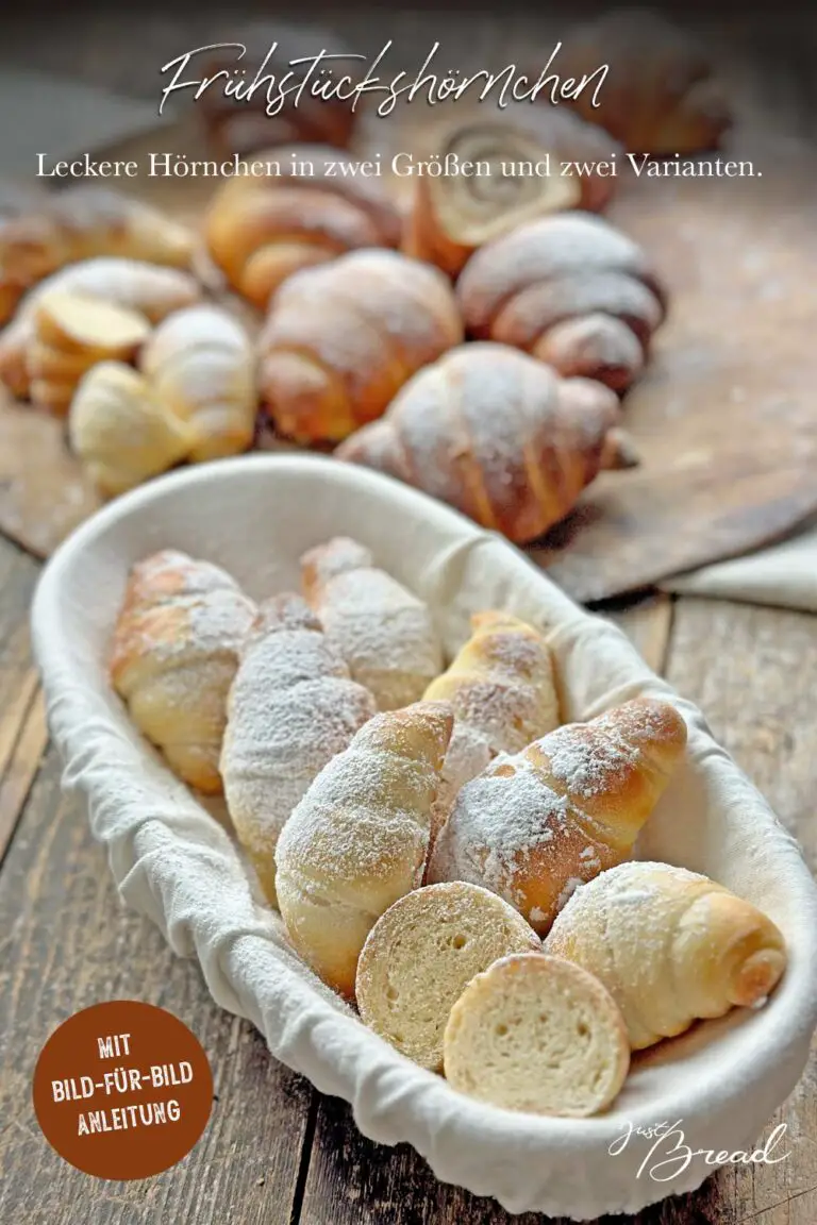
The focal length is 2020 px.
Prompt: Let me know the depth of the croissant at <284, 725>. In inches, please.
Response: I'd estimate 22.3 in.

